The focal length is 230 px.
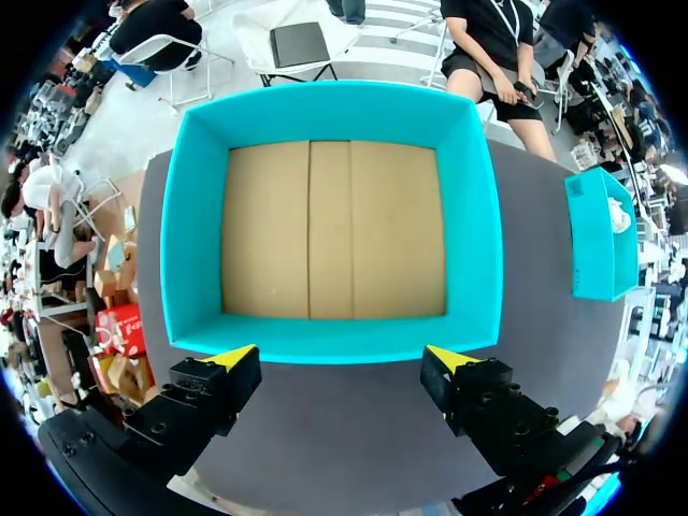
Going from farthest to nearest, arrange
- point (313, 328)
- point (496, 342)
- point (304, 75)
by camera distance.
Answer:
1. point (304, 75)
2. point (313, 328)
3. point (496, 342)

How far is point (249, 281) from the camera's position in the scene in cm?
33.0

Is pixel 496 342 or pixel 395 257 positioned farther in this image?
pixel 395 257

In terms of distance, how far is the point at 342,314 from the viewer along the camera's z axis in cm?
33.1

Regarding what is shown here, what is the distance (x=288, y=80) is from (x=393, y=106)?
1.340m

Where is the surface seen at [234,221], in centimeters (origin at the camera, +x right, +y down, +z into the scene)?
(-17.1, -6.5, 33.0)

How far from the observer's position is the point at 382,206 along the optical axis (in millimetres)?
331

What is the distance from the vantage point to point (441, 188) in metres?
0.332

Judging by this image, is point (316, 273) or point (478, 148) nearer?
point (478, 148)

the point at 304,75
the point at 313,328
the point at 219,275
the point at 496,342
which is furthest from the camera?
the point at 304,75

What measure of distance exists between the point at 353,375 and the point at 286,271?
0.646ft

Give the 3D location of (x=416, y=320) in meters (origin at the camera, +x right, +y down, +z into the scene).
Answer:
(0.108, 0.084, 0.311)

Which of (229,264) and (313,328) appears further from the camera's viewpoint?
(229,264)

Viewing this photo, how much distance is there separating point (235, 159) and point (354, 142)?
0.659 ft

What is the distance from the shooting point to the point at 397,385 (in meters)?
0.337

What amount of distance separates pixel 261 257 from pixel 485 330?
31.9 centimetres

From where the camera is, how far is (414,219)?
333 millimetres

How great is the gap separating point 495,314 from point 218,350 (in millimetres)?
292

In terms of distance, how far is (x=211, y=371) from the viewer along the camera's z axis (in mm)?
68

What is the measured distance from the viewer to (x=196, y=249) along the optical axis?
26.3cm

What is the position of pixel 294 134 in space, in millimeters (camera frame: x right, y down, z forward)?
(-75, -199, 308)

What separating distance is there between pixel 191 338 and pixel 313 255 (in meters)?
0.203

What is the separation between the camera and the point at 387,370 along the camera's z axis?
337mm
